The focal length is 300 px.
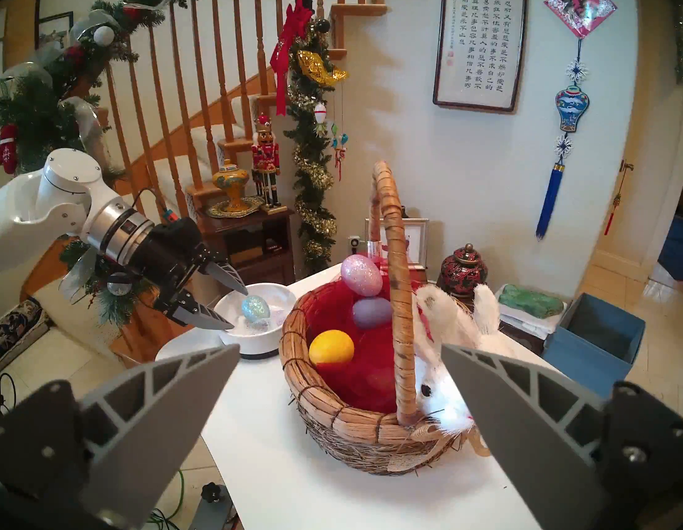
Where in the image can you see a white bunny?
(443, 370)

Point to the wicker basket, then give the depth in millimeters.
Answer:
[361,429], 228 millimeters

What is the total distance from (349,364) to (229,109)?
139.7 cm

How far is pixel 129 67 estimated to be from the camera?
38.73 inches

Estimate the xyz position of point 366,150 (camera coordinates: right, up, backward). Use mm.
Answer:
(127, 584, -1520)

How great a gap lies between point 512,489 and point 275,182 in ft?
4.03

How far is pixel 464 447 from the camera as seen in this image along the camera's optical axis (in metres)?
0.32

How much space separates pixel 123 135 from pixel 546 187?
1768mm

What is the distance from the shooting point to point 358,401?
0.876 feet

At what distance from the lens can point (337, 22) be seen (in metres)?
1.23

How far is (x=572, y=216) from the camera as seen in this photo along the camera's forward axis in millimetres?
1198

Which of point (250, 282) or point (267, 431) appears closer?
point (267, 431)

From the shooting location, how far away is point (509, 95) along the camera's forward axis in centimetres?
115.7

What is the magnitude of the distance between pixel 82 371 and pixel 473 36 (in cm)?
240.2

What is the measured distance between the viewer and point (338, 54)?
1.26 m

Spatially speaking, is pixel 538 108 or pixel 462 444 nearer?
pixel 462 444

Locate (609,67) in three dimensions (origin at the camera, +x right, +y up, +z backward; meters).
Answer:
(1.008, 0.745, -0.876)

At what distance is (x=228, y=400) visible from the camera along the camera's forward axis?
383mm

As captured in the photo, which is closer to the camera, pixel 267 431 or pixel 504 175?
pixel 267 431
